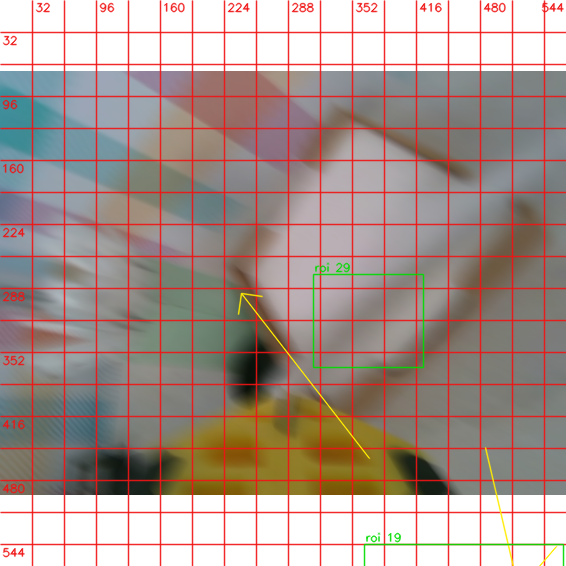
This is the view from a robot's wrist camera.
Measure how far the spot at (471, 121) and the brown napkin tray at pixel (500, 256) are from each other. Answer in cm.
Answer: 14.3
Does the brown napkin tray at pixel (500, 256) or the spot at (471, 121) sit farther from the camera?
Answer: spot at (471, 121)
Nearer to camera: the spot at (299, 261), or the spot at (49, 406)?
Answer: spot at (299, 261)
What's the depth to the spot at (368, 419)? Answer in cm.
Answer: 29.7
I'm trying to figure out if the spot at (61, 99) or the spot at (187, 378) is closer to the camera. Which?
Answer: spot at (61, 99)
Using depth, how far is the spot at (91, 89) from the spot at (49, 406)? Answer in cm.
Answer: 64.0
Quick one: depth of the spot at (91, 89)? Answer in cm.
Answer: 35.2
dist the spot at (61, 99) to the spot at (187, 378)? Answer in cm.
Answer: 38.5
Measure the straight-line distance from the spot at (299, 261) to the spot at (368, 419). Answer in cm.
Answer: 15.9
